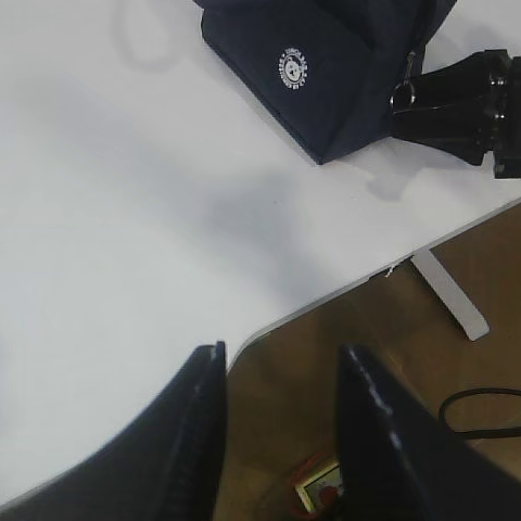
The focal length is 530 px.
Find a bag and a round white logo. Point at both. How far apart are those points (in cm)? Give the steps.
Bag: pixel (323, 62), depth ≈ 44.0 cm
Round white logo: pixel (292, 65), depth ≈ 46.6 cm
Gap in the image plane ≈ 2.6 cm
Depth gap = 46.6 − 44.0 = 2.6 cm
Total distance = √(gap in the image plane² + depth gap²) = √(2.6² + 2.6²) = 3.7 cm
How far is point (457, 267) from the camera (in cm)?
130.6
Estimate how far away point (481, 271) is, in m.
1.306
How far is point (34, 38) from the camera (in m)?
0.556
